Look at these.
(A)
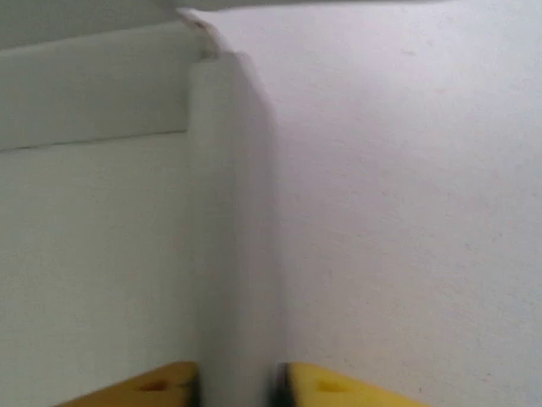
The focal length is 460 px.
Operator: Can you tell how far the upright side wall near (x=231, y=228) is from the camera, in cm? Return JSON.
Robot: {"result_cm": 7.2}
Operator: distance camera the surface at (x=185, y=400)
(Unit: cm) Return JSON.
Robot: {"result_cm": 7.3}
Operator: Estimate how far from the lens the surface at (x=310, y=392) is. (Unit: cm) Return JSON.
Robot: {"result_cm": 7.7}
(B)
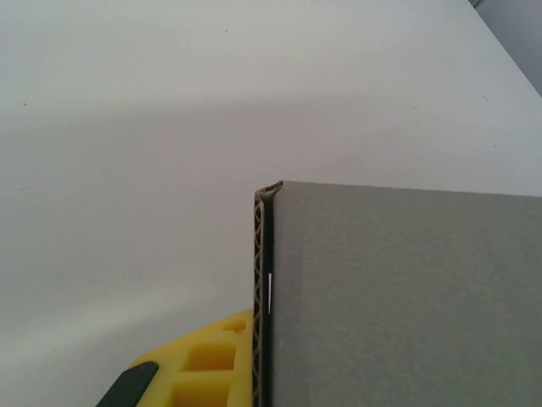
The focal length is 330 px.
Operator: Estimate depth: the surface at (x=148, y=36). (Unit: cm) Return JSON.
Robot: {"result_cm": 29.9}
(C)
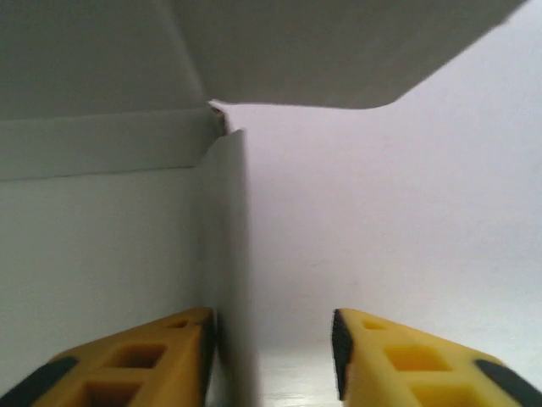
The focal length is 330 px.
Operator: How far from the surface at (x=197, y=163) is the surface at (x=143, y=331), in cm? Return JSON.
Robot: {"result_cm": 6.5}
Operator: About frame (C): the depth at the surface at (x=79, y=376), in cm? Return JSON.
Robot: {"result_cm": 6.0}
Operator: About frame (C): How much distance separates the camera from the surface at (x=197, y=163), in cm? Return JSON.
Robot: {"result_cm": 12.4}
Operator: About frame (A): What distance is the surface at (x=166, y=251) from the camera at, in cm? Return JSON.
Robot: {"result_cm": 10.9}
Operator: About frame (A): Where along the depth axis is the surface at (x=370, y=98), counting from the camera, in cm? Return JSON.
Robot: {"result_cm": 10.5}
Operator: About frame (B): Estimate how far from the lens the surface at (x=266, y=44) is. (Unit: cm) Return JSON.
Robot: {"result_cm": 35.3}
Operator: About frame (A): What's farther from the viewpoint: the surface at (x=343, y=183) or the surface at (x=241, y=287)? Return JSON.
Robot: {"result": "surface at (x=343, y=183)"}
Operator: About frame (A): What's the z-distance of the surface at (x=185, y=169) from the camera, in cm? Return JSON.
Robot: {"result_cm": 10.9}
